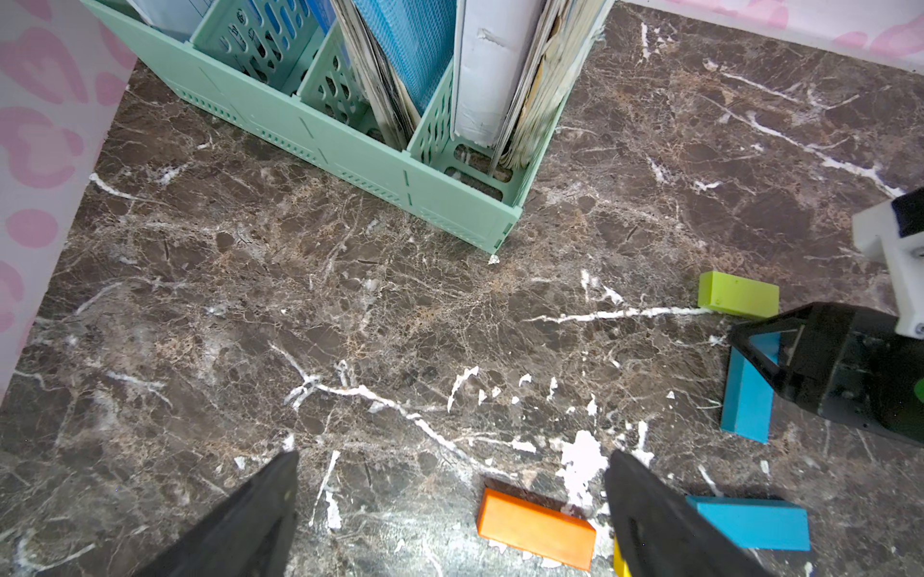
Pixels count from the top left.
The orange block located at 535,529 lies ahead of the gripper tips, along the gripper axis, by 0.08 m.
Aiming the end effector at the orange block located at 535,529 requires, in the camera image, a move down.
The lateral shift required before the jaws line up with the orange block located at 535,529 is 0.07 m to the right.
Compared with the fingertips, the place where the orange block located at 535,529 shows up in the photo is lower.
